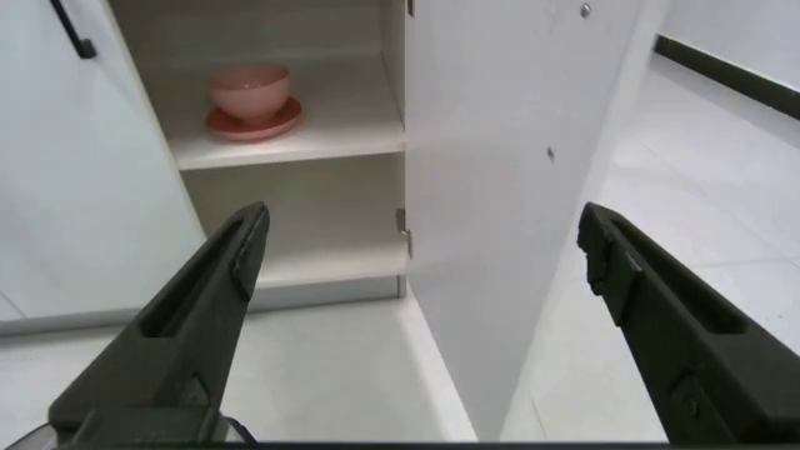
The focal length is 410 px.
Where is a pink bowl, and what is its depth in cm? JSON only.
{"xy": [248, 99], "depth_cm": 67.5}
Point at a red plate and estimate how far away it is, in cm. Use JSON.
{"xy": [234, 130], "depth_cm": 67.9}
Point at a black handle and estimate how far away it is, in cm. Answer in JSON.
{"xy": [84, 48], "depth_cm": 49.5}
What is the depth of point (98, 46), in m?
0.509
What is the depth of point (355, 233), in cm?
90.1
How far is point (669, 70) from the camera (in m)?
1.850
